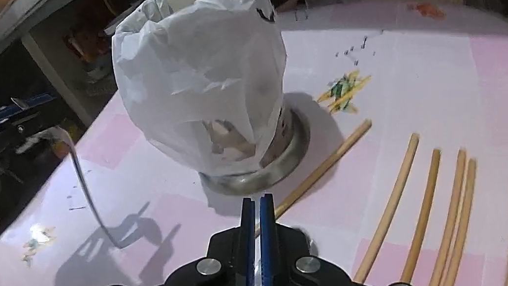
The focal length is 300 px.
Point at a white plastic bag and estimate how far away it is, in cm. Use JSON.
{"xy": [199, 73], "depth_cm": 17.5}
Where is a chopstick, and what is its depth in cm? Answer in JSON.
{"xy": [368, 260], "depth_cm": 18.8}
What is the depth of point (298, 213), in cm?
23.6
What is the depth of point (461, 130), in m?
0.227
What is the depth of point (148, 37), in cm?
16.0
